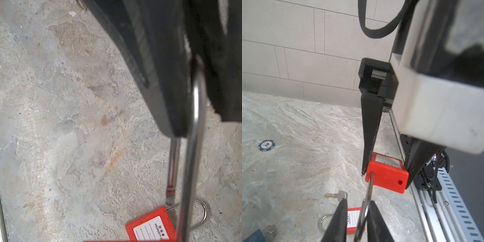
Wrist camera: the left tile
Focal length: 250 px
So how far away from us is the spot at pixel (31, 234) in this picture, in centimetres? 28.0 cm.
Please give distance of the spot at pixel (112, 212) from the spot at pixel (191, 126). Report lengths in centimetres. 23.6 cm.
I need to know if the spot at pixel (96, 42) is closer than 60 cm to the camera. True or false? True.
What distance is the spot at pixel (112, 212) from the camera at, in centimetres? 27.9 cm.
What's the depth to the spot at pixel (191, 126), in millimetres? 64 mm.
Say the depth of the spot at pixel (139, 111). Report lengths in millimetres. 300 mm.
